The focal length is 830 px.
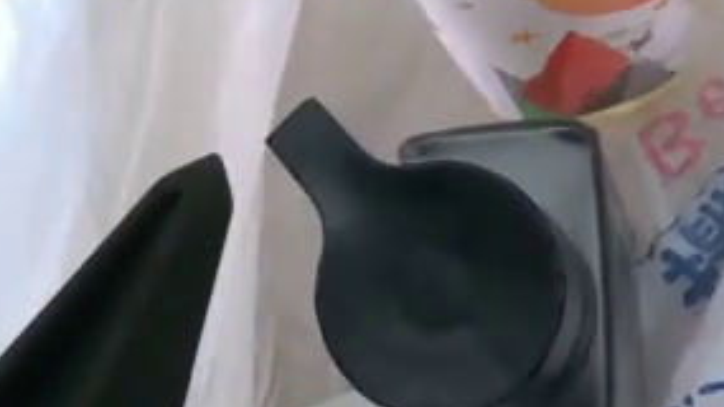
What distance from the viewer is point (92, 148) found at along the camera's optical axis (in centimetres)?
17.8

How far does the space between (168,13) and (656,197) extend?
0.121m

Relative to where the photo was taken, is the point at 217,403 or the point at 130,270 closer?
the point at 130,270

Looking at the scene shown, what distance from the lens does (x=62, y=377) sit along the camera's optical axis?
0.282 ft

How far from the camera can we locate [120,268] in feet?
0.317

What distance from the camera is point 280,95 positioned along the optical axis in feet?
0.771

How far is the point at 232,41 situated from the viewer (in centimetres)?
21.0

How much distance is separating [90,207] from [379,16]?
0.322 ft

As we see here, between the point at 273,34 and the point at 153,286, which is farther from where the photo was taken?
the point at 273,34

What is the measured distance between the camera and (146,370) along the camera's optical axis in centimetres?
9.3

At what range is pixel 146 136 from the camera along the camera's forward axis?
0.626ft

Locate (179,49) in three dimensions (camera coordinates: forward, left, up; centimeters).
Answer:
(19.3, 4.0, 3.4)

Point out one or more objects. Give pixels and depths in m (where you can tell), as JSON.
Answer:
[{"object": "dark grey container", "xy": [489, 311]}, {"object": "bag", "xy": [133, 146], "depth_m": 0.188}]

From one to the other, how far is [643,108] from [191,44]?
0.355 feet

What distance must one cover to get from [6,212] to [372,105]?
3.99 inches

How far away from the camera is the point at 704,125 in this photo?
7.76 inches

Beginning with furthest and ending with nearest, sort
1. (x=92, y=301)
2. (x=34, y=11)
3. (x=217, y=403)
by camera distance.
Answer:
1. (x=217, y=403)
2. (x=34, y=11)
3. (x=92, y=301)

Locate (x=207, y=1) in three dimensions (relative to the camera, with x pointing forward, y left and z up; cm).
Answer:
(19.9, 3.5, 4.6)
